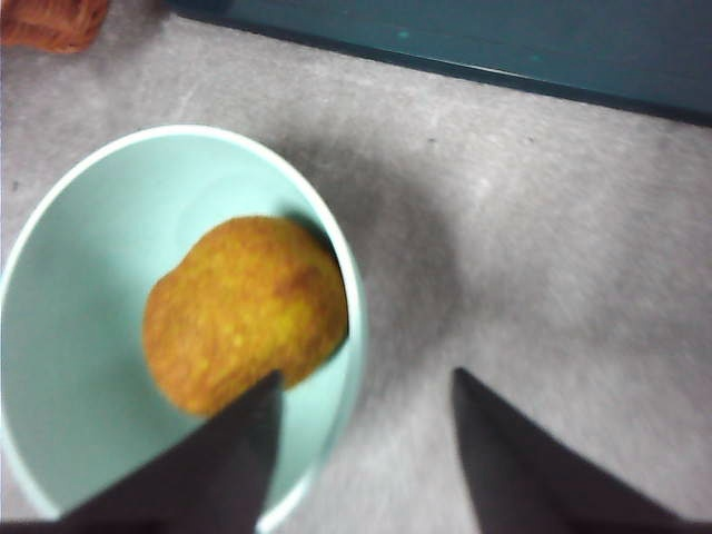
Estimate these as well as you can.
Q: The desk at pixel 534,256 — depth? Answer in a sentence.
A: The depth is 16.8 cm.
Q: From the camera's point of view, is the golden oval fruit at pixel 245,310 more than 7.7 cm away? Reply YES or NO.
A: YES
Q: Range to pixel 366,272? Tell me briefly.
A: Around 18.3 cm.
